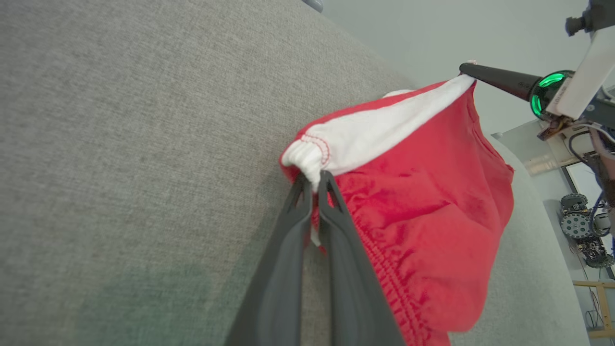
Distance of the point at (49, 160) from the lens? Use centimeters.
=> 8.3 centimeters
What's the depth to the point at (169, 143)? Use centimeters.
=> 10.8 centimeters
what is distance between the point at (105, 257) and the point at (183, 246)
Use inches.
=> 1.0 inches
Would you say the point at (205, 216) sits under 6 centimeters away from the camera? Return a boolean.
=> False
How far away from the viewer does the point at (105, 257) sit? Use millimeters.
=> 82 millimeters
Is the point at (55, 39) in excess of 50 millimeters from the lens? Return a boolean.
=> True
